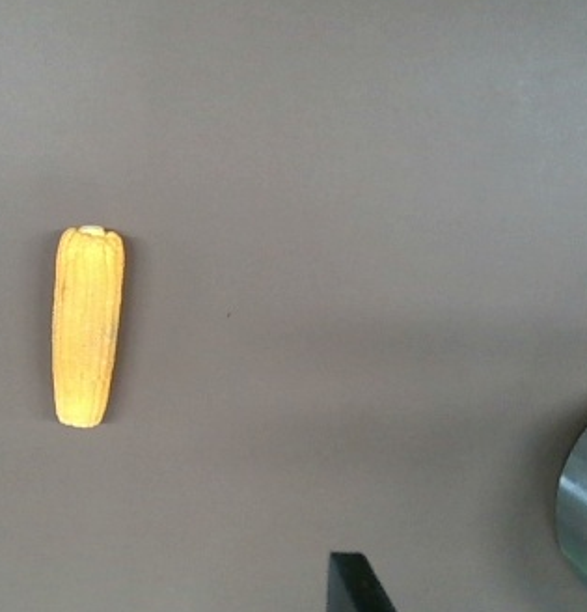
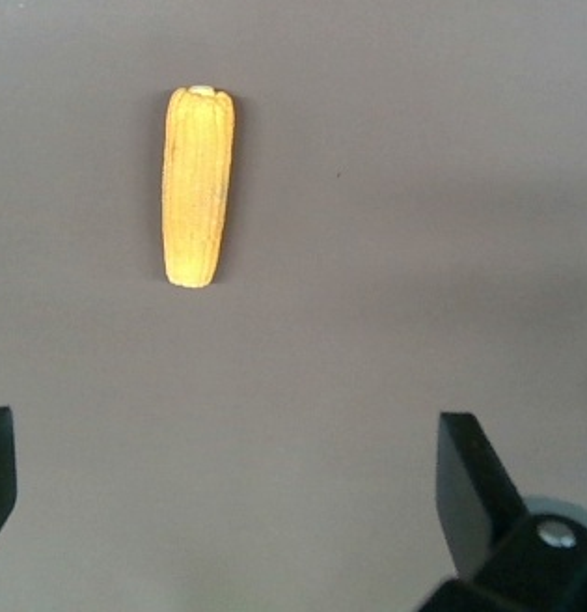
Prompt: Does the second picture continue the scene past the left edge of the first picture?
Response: yes

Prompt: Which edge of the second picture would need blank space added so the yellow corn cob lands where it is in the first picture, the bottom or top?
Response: top

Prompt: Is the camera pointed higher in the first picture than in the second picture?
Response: yes

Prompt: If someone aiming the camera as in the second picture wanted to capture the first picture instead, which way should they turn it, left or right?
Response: right

